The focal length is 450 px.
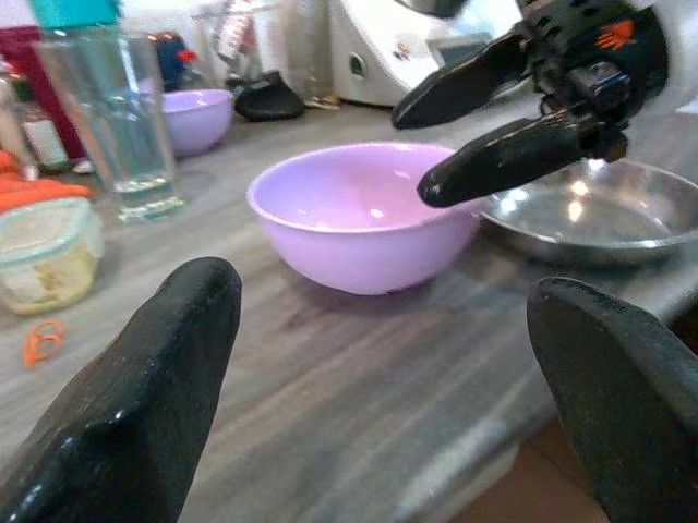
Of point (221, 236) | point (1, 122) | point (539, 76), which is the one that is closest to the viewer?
point (539, 76)

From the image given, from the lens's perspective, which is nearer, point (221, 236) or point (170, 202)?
point (221, 236)

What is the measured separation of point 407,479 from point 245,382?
3.52 inches

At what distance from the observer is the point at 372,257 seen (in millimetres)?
212

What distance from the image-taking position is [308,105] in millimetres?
723

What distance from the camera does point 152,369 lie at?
6.0 centimetres

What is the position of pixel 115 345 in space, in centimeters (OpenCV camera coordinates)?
(-3.5, 1.2, 6.5)

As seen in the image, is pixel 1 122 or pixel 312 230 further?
pixel 1 122

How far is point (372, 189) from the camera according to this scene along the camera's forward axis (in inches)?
12.47

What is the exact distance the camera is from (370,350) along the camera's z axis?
225 millimetres

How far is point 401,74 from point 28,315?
19.52 inches

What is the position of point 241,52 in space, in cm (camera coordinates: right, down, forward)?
(-16.5, -32.0, 66.7)

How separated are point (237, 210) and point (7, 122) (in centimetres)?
32.5

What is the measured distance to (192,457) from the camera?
75mm

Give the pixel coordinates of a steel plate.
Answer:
(589, 213)

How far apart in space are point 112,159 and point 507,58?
1.021ft

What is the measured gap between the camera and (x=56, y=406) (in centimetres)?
5.8

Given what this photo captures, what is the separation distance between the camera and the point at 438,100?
9.43 inches
